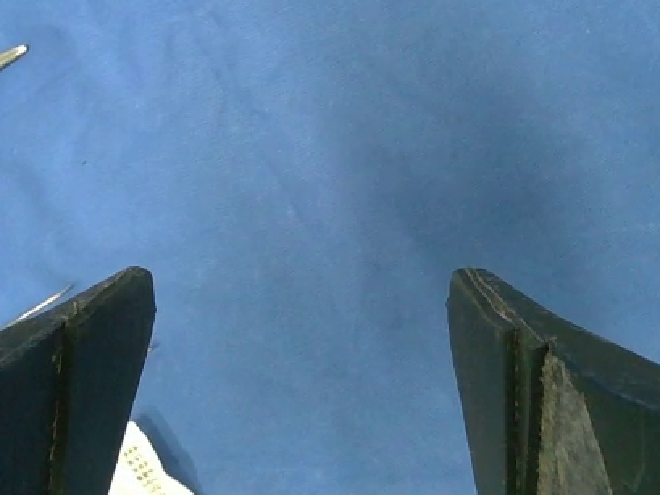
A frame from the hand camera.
What is the depth value of the drape @ (462, 8)?
Options: 47.4 cm | 21.7 cm | 10.0 cm | 103.4 cm
-> 21.7 cm
What depth would a depth sensor at the camera report for pixel (10, 165)?
Options: 57.8 cm | 255.3 cm | 121.5 cm | 27.5 cm
-> 27.5 cm
Estimate the real-world distance between pixel (36, 270) and the drape @ (462, 8).
Options: 20.7 cm | 219.6 cm | 99.9 cm | 45.4 cm
-> 20.7 cm
What distance separates pixel (81, 418) from the camera?
Options: 10.6 cm | 5.8 cm
-> 10.6 cm
distance from pixel (249, 339) to pixel (160, 145)?
Options: 14.0 cm | 8.5 cm
-> 8.5 cm
Camera-to-pixel (289, 361) range?
Options: 260.5 cm | 54.5 cm | 24.9 cm | 119.1 cm
-> 24.9 cm
Find the distance between pixel (160, 145) and the camera.
Options: 48.1 cm | 7.1 cm | 25.4 cm | 13.4 cm
-> 25.4 cm
how far away is pixel (643, 413) from the camera in this shot
Options: 6.3 cm | 9.4 cm | 14.1 cm | 21.1 cm
-> 6.3 cm
